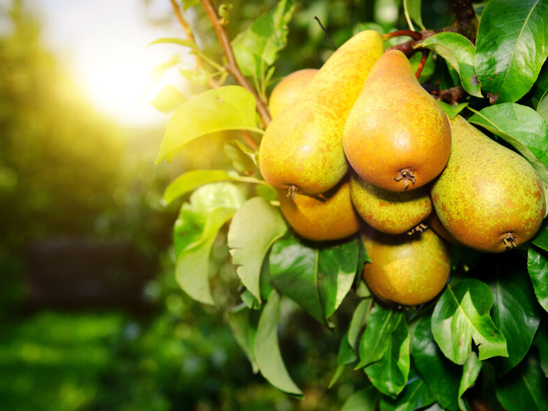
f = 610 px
As the crow flies, the pear seen at [318, 122] to the green leaf seen at [516, 41] is 13.3 centimetres.
The cluster of pears is at a depth of 34.6 centimetres.
The distance of the surface at [316, 103] from the cluster of pears seen at [392, 169] is about 6.9 centimetres.
